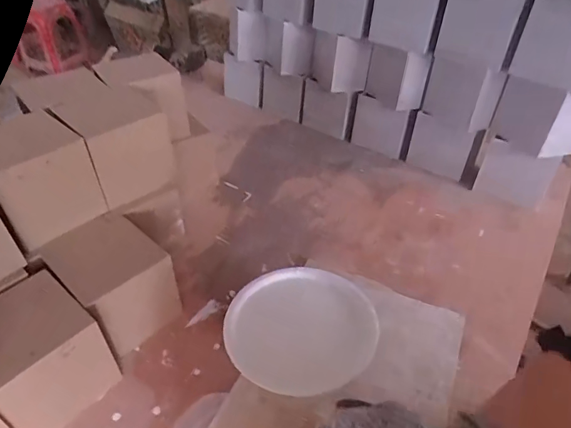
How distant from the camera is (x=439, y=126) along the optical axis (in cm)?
81.4

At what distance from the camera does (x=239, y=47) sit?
1.03m

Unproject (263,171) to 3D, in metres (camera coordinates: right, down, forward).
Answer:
(-0.044, -0.086, 0.848)

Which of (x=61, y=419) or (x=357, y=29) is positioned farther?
(x=357, y=29)

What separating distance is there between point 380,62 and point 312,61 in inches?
6.50

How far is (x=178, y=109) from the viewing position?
700 mm

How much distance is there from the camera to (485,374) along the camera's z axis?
1.673ft

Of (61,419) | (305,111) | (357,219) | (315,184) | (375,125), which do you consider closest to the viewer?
(61,419)

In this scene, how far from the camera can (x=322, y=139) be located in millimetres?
946

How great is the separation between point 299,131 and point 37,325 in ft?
2.22

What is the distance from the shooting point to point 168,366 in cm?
52.1

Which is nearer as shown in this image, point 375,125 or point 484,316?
point 484,316

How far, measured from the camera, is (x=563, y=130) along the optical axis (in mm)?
651

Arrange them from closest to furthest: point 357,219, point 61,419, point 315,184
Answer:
point 61,419
point 357,219
point 315,184

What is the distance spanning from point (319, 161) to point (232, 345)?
49.5 cm

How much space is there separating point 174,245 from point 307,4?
1.970ft

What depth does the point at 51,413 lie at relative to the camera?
45.7cm

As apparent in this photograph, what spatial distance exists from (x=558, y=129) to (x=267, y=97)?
2.078ft

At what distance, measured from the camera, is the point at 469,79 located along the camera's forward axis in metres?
0.80

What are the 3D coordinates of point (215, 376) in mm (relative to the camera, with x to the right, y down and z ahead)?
(-84, 195, 510)

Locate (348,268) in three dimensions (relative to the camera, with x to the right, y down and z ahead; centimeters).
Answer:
(9.4, 8.2, 63.5)

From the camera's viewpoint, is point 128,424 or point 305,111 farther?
point 305,111

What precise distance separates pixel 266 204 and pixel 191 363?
30.2cm
